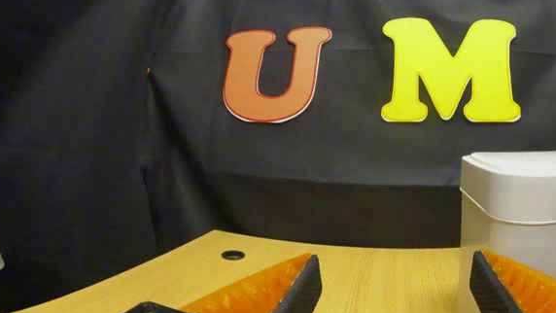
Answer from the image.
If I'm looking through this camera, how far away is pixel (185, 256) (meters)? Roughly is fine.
0.61 m
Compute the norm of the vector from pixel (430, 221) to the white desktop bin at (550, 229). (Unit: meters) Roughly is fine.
0.50 m
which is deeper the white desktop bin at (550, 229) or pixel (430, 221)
Pixel (430, 221)
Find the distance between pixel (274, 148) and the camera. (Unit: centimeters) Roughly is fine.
76 cm
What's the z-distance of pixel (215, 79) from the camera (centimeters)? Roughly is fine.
82 cm
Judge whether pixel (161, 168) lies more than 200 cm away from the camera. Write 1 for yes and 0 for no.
0
